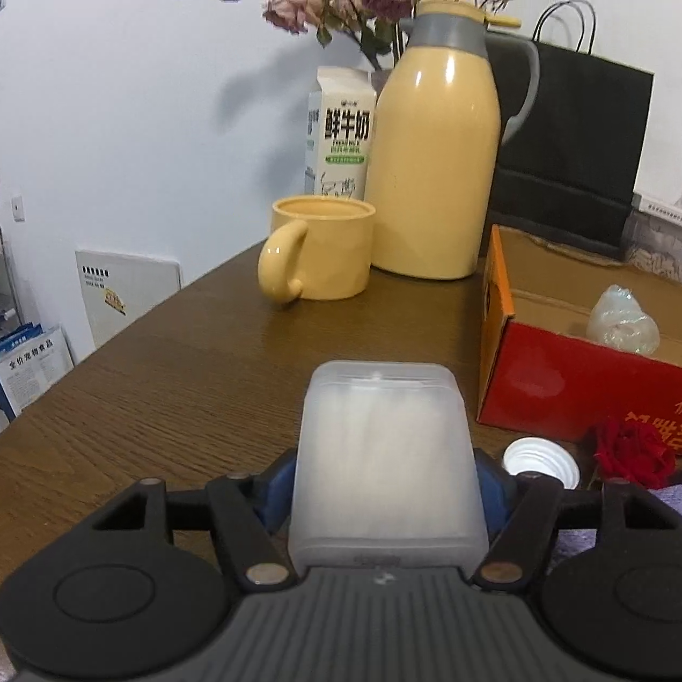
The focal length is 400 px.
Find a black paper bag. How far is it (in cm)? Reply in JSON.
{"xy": [571, 156], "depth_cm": 44.3}
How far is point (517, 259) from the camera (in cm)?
39.4
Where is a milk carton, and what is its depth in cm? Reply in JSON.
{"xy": [341, 134], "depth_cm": 44.4}
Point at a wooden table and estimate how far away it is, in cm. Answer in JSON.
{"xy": [174, 387], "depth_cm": 23.0}
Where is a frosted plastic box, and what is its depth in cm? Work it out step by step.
Pixel: (386, 456)
Edges: (295, 468), (476, 466)
Size in pixels = √((476 − 295)² + (468 − 466)²) = 181 px
Physical size ≈ 5.3 cm
Depth = focal length × physical size ÷ size in pixels = 400 × 5.3 ÷ 181 = 11.7 cm
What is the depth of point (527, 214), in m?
0.50
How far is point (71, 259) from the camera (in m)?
0.89
